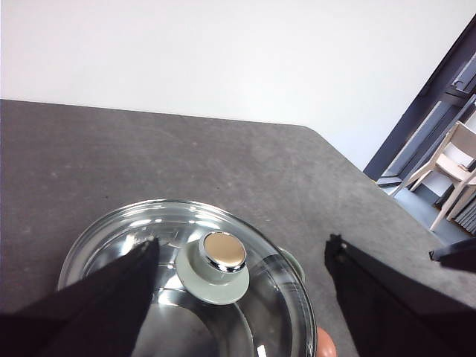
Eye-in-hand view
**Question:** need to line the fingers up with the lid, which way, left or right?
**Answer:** Left.

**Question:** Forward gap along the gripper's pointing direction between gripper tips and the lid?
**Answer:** Around 11.5 cm.

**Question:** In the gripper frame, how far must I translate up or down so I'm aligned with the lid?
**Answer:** Down: 12.0 cm.

